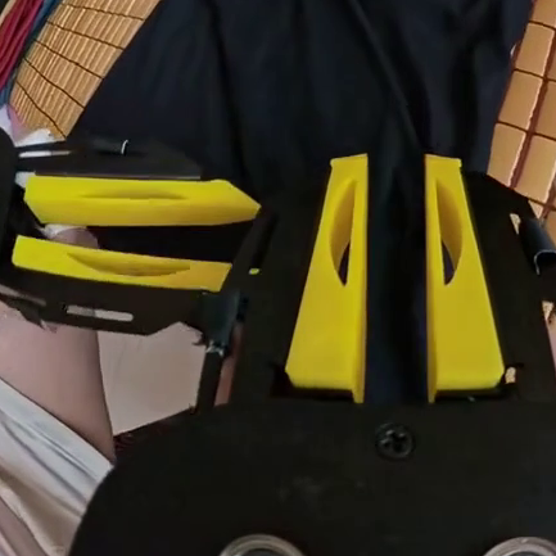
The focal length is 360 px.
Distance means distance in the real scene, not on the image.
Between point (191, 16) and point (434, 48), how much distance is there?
0.747 ft

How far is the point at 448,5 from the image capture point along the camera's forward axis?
0.158m

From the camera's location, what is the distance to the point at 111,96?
0.311 meters

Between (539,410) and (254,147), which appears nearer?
(539,410)

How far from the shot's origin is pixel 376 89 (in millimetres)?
189

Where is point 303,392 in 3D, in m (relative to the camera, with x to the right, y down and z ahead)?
(0.004, 0.021, 0.069)

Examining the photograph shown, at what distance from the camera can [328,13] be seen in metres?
0.200

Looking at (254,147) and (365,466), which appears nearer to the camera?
(365,466)

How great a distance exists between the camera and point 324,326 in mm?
74

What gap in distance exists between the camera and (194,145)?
0.264 m

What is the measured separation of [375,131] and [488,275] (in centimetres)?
14.9

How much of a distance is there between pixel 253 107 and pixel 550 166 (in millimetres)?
198

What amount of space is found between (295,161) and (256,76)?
0.248ft

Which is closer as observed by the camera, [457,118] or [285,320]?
[285,320]

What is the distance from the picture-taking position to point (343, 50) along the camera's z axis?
198 mm

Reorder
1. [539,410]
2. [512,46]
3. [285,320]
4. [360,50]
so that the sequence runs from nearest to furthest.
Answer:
[539,410] < [285,320] < [512,46] < [360,50]

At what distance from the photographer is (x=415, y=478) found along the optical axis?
4.8 centimetres

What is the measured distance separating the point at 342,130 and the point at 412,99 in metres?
0.047

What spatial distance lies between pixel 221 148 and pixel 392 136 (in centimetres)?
12.6

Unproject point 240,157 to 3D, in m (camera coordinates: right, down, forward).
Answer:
(-0.028, -0.081, 0.244)

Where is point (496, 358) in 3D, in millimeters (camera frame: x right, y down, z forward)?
(38, 17, 60)

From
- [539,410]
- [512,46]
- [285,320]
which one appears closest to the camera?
[539,410]

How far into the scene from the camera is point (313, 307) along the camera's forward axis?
0.255ft
